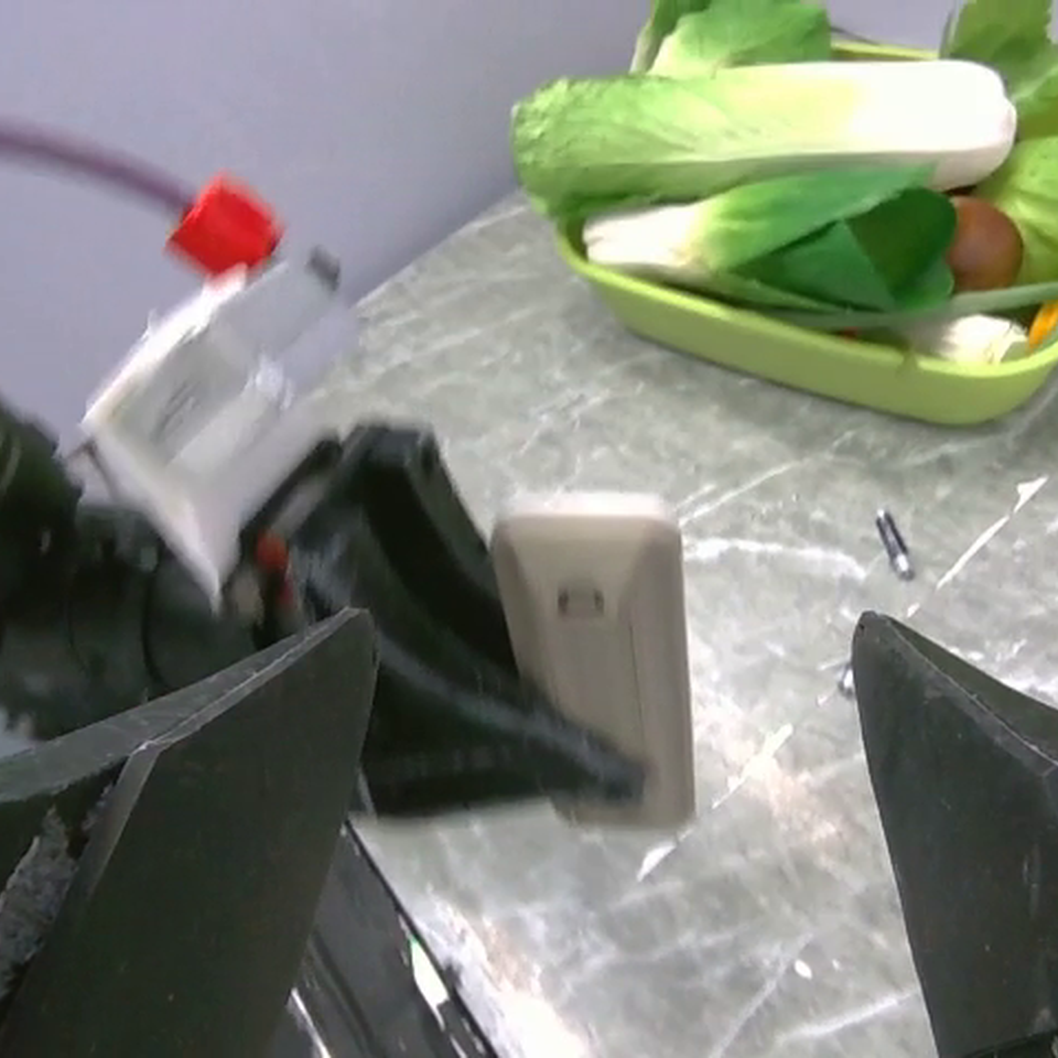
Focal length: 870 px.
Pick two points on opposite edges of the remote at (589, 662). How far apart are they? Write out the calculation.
Real size ~ 4.7 cm
Edge pixels: (518, 666), (685, 657)
Size in the image = sqrt((685 - 518)**2 + (666 - 657)**2) = 167 px
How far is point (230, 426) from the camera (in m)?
0.17
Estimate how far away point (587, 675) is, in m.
0.24
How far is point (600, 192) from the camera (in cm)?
54.0
